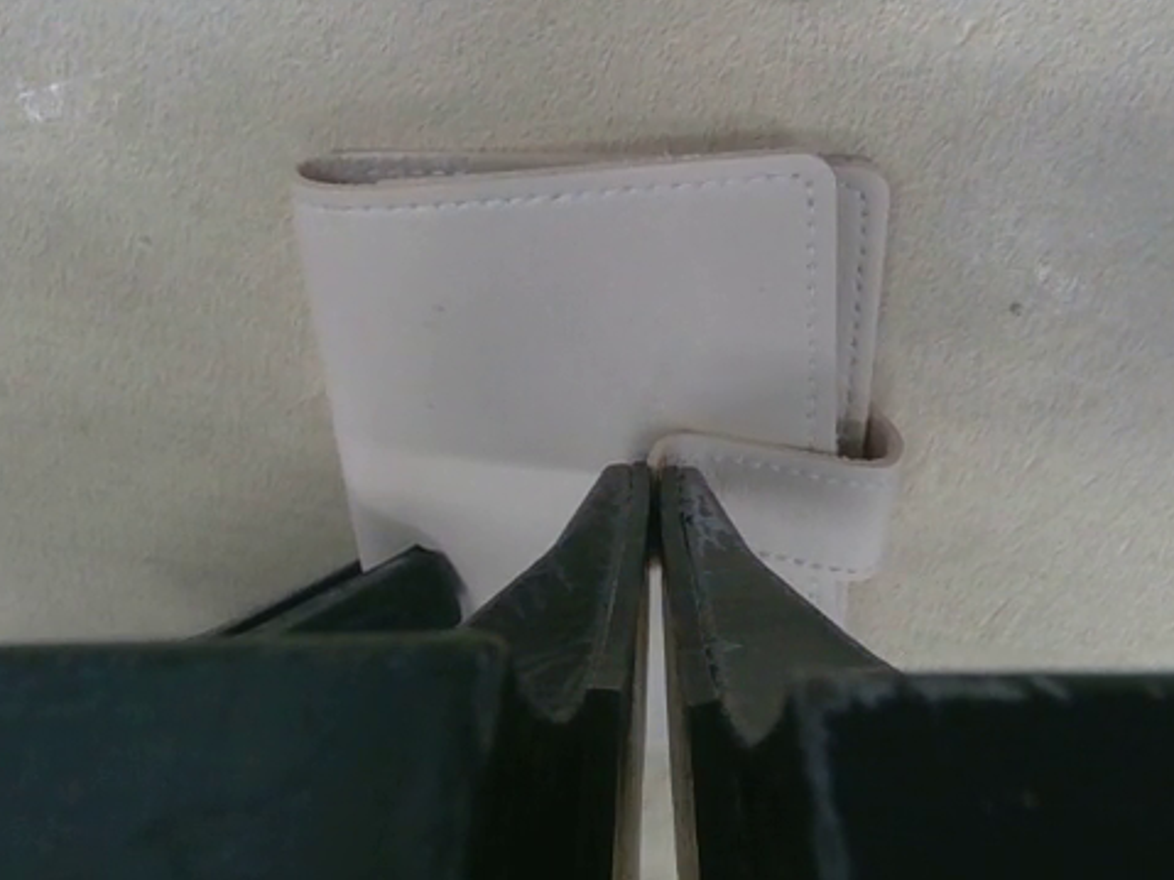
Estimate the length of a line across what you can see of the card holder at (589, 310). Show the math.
Actual size ~ 8.3 cm
Edge pixels: (328, 387), (872, 384)
Size in the image = sqrt((872 - 328)**2 + (387 - 384)**2) = 544 px
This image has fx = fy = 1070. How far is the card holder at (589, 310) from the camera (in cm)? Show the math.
Distance from the camera = focal length * actual size / size in the image = 1070 * 8.3 / 544 = 16.3 cm
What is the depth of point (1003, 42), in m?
0.14
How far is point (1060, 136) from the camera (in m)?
0.14
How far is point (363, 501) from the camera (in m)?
0.17
